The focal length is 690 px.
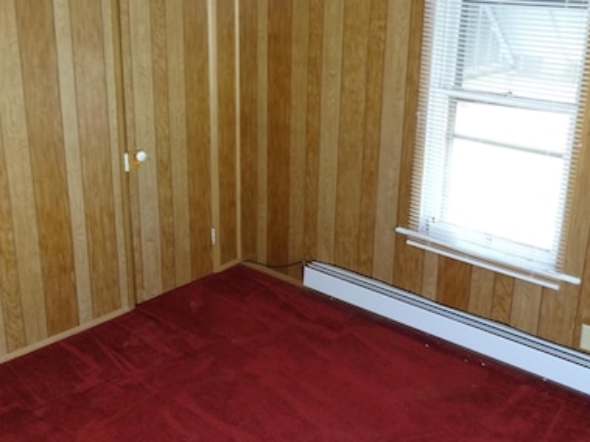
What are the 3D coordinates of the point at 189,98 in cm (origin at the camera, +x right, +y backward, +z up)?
(-64, -415, 74)

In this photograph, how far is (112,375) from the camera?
3482 mm

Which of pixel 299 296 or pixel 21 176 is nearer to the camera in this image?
pixel 21 176

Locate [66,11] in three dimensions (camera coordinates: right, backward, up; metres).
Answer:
(-1.13, -3.39, 1.04)

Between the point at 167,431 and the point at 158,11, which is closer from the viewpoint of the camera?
the point at 167,431

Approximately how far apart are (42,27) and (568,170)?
2584 millimetres

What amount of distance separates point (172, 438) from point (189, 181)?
68.4 inches

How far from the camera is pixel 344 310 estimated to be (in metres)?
4.14

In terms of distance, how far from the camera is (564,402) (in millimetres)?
3300

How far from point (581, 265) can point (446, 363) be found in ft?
2.75

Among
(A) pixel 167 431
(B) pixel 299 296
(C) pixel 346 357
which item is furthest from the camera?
(B) pixel 299 296

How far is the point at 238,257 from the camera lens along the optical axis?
4777mm

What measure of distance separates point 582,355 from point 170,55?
271 cm

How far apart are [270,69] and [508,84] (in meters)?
1.54

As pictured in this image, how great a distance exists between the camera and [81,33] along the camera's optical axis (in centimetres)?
349

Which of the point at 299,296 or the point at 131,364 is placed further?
the point at 299,296

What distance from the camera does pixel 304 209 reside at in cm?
436

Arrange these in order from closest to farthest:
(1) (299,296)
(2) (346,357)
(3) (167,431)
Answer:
(3) (167,431)
(2) (346,357)
(1) (299,296)

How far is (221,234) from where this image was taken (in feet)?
15.1

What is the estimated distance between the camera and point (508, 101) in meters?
3.30

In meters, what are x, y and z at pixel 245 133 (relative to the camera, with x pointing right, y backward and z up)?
(-0.32, -4.48, 0.57)

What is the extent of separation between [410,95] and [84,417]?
89.2 inches

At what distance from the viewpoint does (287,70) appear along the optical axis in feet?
13.7
